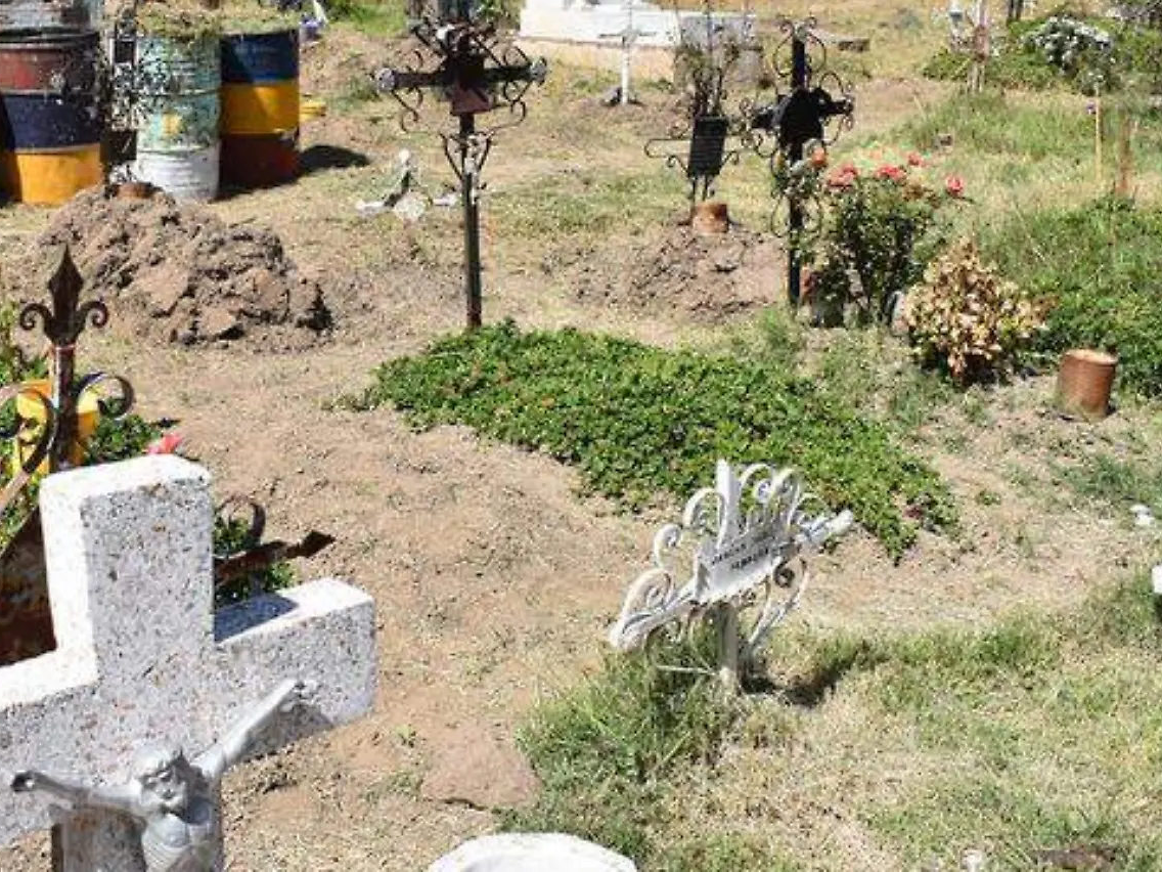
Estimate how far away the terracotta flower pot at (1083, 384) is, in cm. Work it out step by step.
Edges: (1087, 348), (1087, 421)
True size ≈ 30.1 cm
Apparent size = 421 - 348 = 73 px
Focal length ≈ 1570 px
Distance from the camera = focal length * true size / apparent size = 1570 * 30.1 / 73 = 647.4 cm
